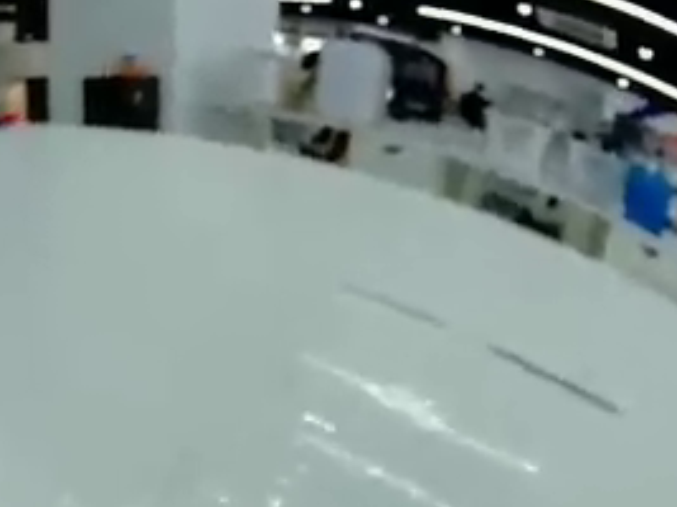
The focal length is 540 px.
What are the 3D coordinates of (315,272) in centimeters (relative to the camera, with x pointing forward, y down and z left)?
(74.3, 2.7, 3.2)

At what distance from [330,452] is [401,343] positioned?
22.7 cm

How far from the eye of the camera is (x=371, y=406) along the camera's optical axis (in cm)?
40.4

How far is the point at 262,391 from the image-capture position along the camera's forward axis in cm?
40.5

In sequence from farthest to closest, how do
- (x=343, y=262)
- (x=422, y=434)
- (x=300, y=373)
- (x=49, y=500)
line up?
1. (x=343, y=262)
2. (x=300, y=373)
3. (x=422, y=434)
4. (x=49, y=500)

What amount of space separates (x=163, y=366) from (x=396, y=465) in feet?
0.715

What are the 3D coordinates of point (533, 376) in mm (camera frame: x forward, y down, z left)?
(510, 107, -202)

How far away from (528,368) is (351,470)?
0.287 meters

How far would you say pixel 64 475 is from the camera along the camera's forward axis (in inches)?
10.46

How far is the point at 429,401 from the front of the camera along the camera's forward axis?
0.424 m

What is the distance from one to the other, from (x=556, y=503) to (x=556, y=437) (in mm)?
95

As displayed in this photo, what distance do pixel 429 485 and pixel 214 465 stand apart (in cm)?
13.8

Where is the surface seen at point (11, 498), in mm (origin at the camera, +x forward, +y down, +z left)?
(235, 133, 181)

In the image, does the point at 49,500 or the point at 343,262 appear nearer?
the point at 49,500

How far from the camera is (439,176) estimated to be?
2.722 metres

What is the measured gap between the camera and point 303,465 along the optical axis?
0.314 m

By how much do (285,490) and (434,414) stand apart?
6.28 inches

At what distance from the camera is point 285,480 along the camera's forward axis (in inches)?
11.62

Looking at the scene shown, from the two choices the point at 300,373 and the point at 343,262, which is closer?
the point at 300,373

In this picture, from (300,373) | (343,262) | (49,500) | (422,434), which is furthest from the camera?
(343,262)

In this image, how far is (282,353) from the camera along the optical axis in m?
0.482

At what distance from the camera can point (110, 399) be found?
1.196 feet
